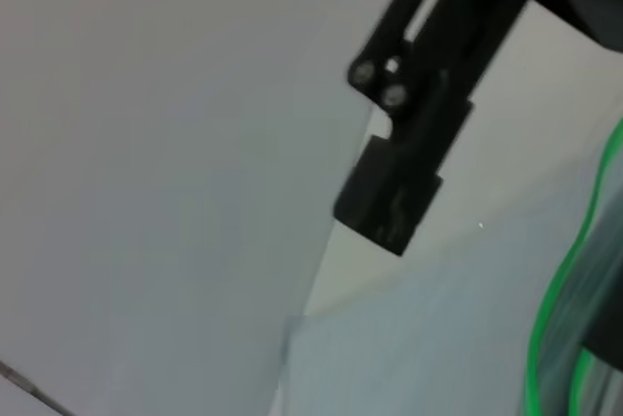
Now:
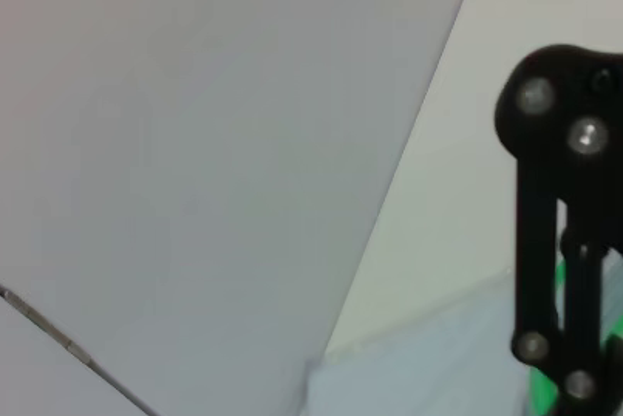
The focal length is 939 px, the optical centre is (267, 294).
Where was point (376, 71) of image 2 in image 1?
[325, 74]
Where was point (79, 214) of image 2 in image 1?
[13, 237]
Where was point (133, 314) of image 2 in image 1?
[77, 337]
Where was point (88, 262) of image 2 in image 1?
[25, 286]
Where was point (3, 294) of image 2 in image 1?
out of view
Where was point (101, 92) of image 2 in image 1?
[30, 110]
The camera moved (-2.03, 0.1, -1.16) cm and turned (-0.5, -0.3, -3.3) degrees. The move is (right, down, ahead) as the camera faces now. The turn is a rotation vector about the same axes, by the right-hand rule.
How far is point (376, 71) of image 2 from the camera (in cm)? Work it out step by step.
Same point in image 1: (325, 74)
Lens distortion: small
Corrected for the turn = (325, 74) rotated by (0.5, 0.3, 3.3) degrees = (343, 69)
Disparity in x = 343 - 376 = -33 px
Pixels from centre = 343 - 267 = 76 px
Depth = (focal length * move right - pixels from centre * move ahead) / disparity = (939 * (-2.03) - 76 * (-1.16)) / (-33) = (-1906.17 - (-88.16)) / (-33) = -1818.01 / (-33) = 55.1 cm
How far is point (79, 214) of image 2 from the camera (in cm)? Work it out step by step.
Same point in image 1: (13, 237)
Lens distortion: small
Corrected for the turn = (13, 237) rotated by (0.5, 0.3, 3.3) degrees = (22, 214)
Disparity in x = 22 - 79 = -57 px
Pixels from centre = 22 - 267 = -245 px
Depth = (focal length * move right - pixels from centre * move ahead) / disparity = (939 * (-2.03) - (-245) * (-1.16)) / (-57) = (-1906.17 - 284.2) / (-57) = -2190.37 / (-57) = 38.4 cm
